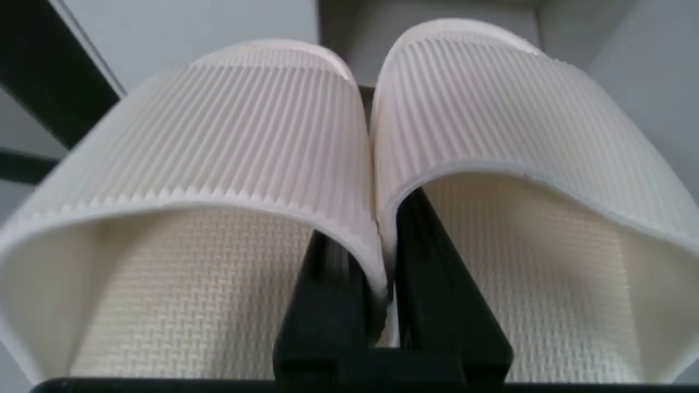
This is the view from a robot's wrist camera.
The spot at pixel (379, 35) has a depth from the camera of 19in.
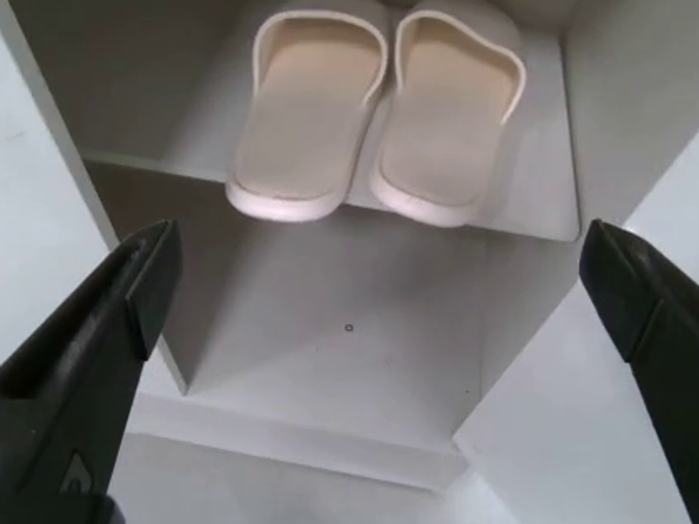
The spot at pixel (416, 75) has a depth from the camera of 13in.
